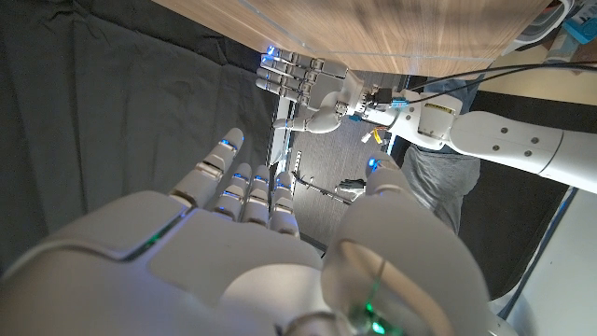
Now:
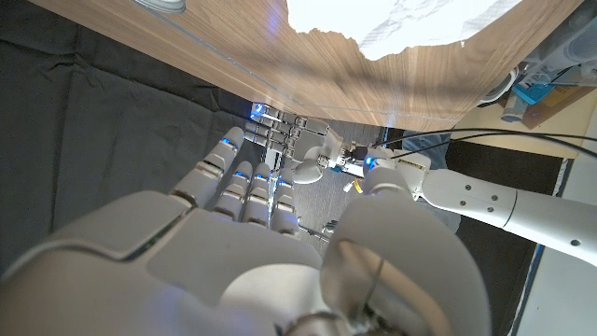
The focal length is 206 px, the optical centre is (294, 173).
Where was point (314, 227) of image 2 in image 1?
[327, 186]
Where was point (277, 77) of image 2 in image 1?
[287, 15]
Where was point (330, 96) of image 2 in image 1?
[347, 37]
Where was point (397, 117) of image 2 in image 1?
[422, 59]
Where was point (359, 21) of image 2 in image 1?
out of view
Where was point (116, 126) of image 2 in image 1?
[125, 82]
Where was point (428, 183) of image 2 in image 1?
[457, 128]
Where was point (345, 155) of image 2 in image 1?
[366, 100]
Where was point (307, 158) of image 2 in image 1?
[324, 105]
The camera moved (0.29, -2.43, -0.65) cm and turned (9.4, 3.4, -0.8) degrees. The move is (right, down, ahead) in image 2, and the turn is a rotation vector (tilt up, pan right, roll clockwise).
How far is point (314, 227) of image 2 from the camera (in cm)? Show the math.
Same point in image 1: (327, 186)
Lens distortion: small
Corrected for the turn = (327, 186) rotated by (-9.4, -3.4, 0.8) degrees = (315, 221)
Parallax in y = 221 - 227 = -6 px, too small to triangulate
Estimated depth ≈ 184.6 cm
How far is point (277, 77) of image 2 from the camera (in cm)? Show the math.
Same point in image 1: (287, 15)
Lens distortion: small, but non-square pixels can throw off triangulation
Estimated depth ≈ 48.3 cm
